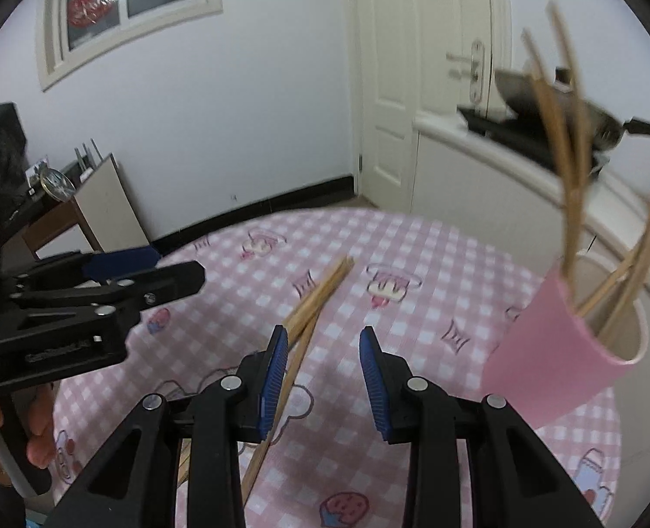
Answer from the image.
(1) Can you tell how far pixel (264, 115) is from the camera?
Solution: 49.6 inches
(2) Between pixel (263, 477) and pixel (489, 185), what's closest to the camera?
Solution: pixel (263, 477)
(3) Give me the range from the camera to pixel (358, 382).
Solution: 7.0 inches
(4) nearer the camera? pixel (374, 371) or pixel (295, 120)
Solution: pixel (374, 371)
